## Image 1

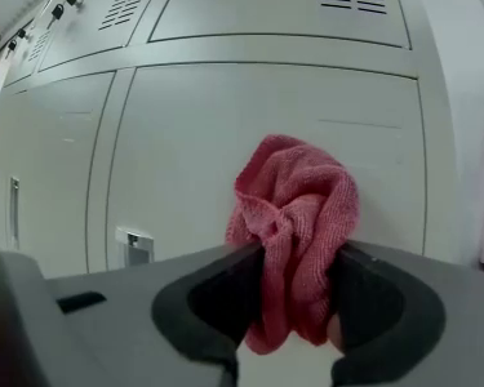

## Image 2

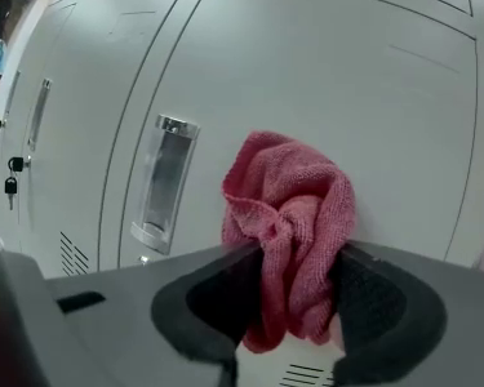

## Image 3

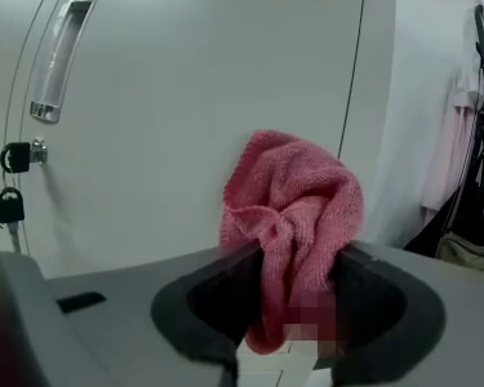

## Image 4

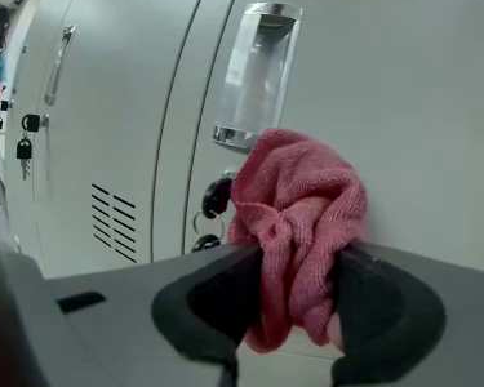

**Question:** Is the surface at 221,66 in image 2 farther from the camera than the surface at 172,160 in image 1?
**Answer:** no

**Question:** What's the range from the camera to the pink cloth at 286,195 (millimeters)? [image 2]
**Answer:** 106

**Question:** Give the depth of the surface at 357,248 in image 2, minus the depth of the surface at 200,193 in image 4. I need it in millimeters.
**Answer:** -66

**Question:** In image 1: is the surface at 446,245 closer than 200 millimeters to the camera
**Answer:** yes

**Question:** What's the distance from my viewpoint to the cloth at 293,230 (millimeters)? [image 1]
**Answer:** 91

